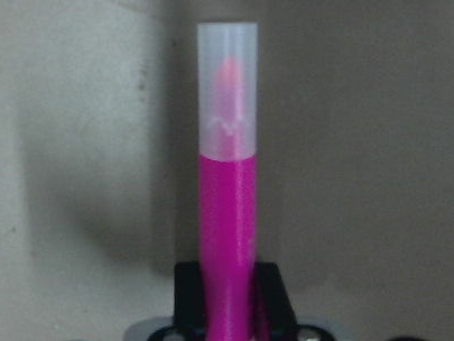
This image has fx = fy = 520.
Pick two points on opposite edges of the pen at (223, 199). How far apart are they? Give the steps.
Actual size: about 1.5 cm
Edge pixels: (200, 199), (253, 199)
Size in pixels = 253 - 200 = 53 px
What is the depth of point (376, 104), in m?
0.150
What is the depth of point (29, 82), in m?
0.150
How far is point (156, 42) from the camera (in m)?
0.148
